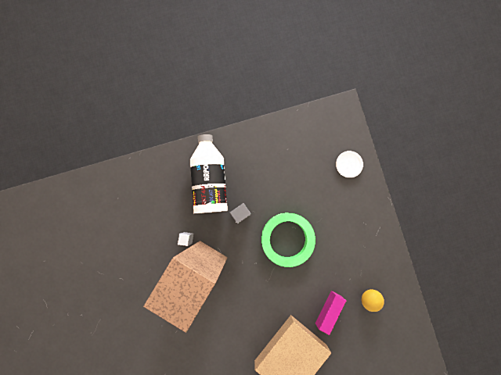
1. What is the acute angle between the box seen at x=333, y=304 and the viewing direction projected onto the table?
Approx. 24 deg.
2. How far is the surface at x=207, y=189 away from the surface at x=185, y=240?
Approx. 108 millimetres.
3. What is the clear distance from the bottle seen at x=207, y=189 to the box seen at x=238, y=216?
Approx. 8 millimetres.
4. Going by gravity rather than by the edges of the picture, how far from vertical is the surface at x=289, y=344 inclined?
Approx. 90 deg.
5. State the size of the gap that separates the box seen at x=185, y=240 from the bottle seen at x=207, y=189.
Approx. 43 millimetres.
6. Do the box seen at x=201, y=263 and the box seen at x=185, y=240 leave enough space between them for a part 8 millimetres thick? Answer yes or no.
Yes.
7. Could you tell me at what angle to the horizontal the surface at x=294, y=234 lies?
Approx. 0 deg.
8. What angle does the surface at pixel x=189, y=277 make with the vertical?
Approx. 90 deg.
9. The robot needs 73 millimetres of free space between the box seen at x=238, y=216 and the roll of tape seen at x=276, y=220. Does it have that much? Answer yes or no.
No.
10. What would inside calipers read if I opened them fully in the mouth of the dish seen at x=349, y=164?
Approx. 52 millimetres.
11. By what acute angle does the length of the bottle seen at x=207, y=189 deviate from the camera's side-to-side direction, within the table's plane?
Approx. 85 deg.
